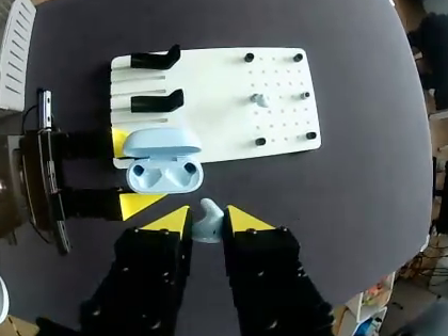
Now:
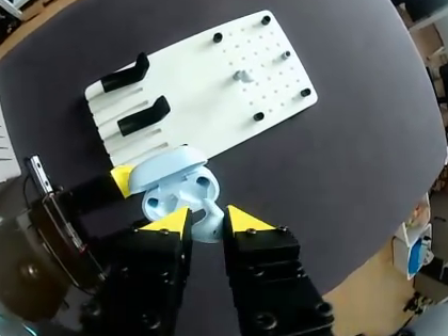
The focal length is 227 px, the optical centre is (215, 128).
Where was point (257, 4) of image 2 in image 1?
[295, 41]
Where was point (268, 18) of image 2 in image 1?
[300, 57]
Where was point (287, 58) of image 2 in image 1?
[305, 98]
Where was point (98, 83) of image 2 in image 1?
[127, 57]
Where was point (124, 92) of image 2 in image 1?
[147, 74]
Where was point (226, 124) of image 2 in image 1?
[229, 138]
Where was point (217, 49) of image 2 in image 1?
[244, 67]
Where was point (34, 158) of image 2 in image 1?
[47, 92]
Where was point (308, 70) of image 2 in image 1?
[320, 117]
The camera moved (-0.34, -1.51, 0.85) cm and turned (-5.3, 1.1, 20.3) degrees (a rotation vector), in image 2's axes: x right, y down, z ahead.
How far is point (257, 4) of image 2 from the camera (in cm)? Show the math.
Same point in image 1: (295, 41)
Lens distortion: too large to triangulate
Depth ≈ 31.3 cm
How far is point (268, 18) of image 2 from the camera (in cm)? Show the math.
Same point in image 1: (300, 57)
Lens distortion: too large to triangulate
Depth ≈ 29.7 cm
